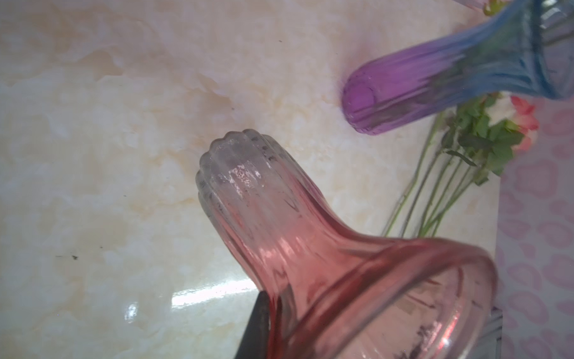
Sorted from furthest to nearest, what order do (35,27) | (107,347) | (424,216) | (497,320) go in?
(497,320)
(424,216)
(107,347)
(35,27)

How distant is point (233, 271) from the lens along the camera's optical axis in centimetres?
30.0

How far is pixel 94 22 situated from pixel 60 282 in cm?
26.9

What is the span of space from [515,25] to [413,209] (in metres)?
0.329

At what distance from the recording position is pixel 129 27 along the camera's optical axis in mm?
236

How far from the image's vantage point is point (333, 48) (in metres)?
0.350

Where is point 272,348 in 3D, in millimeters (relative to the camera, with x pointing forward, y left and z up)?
(70, 5, -53)

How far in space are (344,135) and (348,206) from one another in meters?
0.116

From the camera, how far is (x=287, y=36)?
1.038ft

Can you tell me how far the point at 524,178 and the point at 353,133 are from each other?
1.817ft

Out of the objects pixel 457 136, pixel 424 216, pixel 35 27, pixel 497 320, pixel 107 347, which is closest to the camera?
pixel 35 27

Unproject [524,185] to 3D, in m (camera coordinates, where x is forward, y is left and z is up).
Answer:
(0.588, -0.620, -0.014)

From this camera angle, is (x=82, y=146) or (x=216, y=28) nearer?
(x=82, y=146)

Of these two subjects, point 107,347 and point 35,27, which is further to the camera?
point 107,347

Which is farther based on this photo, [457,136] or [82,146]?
[457,136]

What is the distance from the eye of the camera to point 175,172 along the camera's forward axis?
0.263m

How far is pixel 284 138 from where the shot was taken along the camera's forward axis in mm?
323

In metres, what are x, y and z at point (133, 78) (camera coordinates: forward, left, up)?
(0.240, 0.179, 0.110)

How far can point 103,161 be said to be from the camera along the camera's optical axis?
0.231m

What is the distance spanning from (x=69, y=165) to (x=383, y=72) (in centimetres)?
39.4

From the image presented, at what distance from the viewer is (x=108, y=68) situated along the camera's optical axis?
0.754 ft

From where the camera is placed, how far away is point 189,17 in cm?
26.1

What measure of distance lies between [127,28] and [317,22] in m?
0.257
